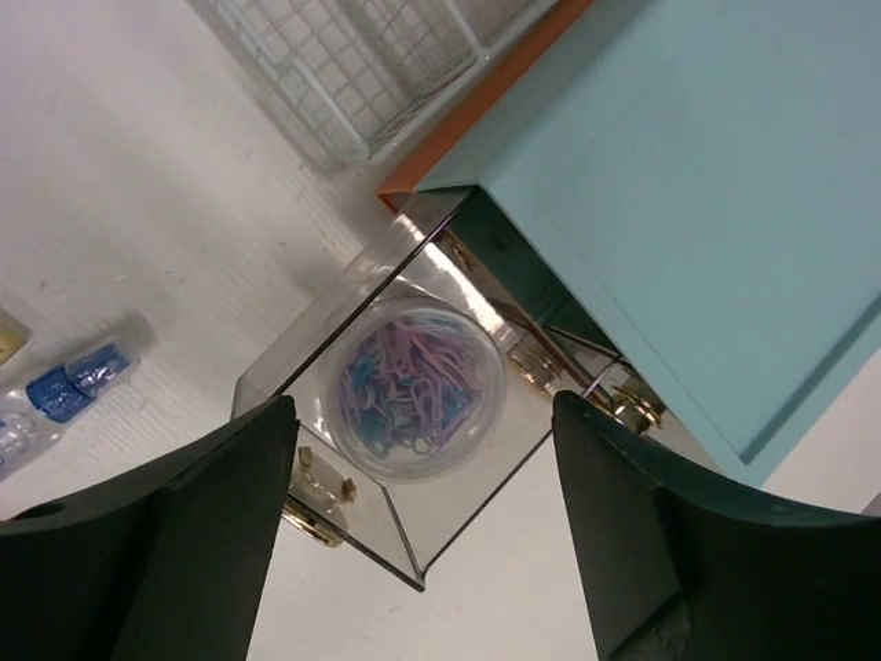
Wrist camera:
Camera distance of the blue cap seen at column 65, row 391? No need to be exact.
24 cm

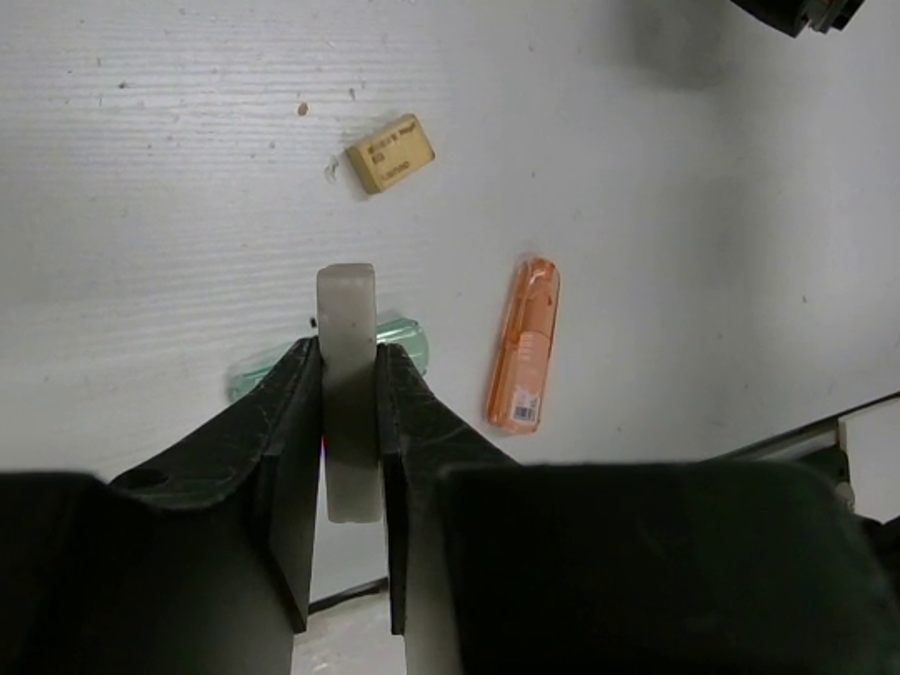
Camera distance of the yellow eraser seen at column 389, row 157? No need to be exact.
28 cm

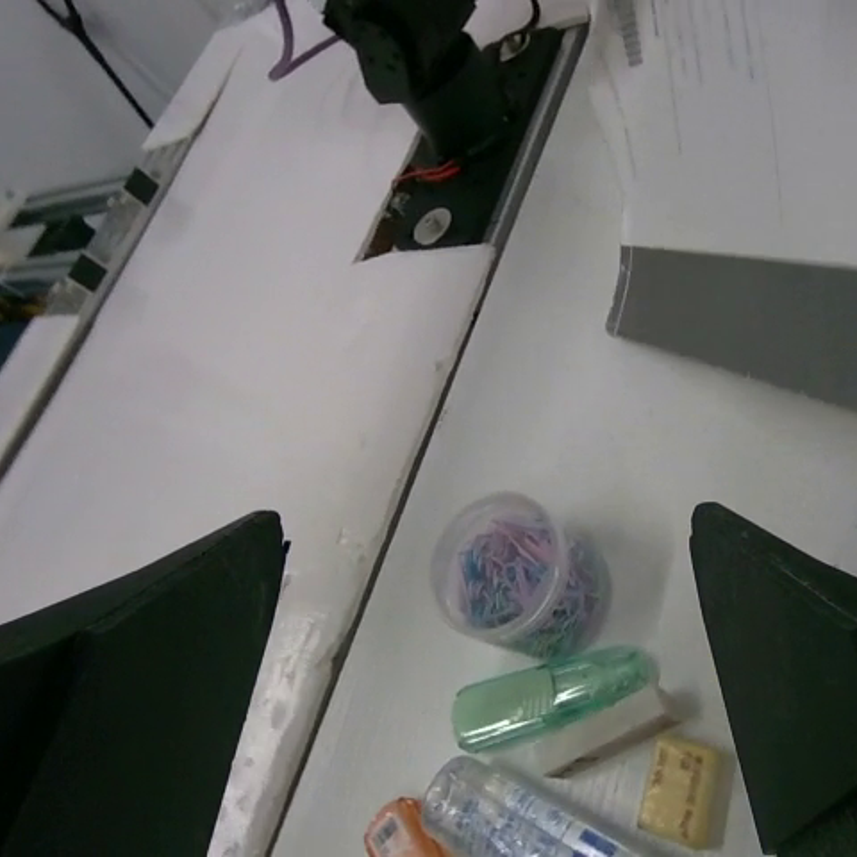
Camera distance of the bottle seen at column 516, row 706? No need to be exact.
29 cm

